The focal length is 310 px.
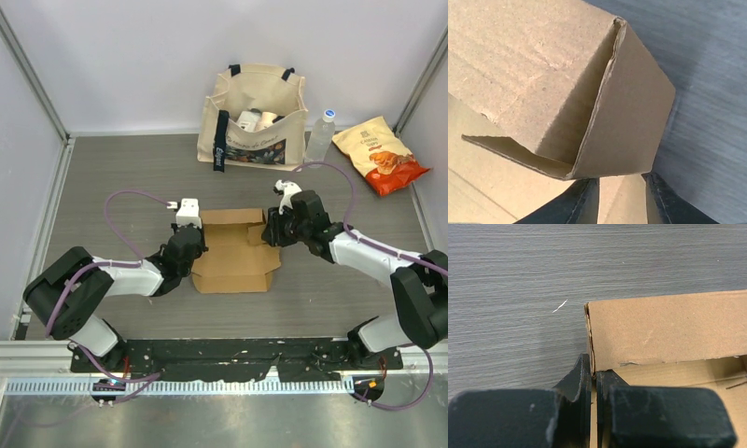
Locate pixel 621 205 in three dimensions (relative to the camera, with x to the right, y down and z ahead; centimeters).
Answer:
(1.6, 6.3, 19.9)

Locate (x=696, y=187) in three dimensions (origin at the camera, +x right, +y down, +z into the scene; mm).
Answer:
(63, 49, 187)

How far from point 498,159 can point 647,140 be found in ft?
0.441

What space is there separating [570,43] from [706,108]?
11.4cm

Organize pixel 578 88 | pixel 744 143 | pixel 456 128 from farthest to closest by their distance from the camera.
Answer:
1. pixel 456 128
2. pixel 744 143
3. pixel 578 88

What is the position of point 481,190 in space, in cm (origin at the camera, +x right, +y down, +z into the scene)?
(-9.5, 6.4, 25.3)

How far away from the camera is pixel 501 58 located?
0.372 feet

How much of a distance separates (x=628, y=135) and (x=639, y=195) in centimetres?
7.3

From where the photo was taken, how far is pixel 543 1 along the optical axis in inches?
4.42

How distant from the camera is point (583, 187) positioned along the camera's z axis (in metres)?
0.116

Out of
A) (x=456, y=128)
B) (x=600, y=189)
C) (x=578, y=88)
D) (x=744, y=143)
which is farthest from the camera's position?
(x=456, y=128)

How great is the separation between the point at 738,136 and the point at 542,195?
14.6 cm

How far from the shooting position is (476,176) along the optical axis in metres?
0.255

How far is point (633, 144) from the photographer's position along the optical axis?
0.148m

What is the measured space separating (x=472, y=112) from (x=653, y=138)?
0.156 meters

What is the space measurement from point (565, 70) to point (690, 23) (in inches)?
4.72

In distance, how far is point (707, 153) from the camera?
185 millimetres

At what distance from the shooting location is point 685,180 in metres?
0.190

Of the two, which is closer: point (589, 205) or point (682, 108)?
point (589, 205)

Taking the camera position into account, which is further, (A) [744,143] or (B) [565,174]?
(A) [744,143]

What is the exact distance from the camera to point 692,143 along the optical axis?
0.619 ft

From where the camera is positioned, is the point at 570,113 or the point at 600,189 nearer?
the point at 570,113

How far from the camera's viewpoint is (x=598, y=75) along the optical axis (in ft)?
0.347
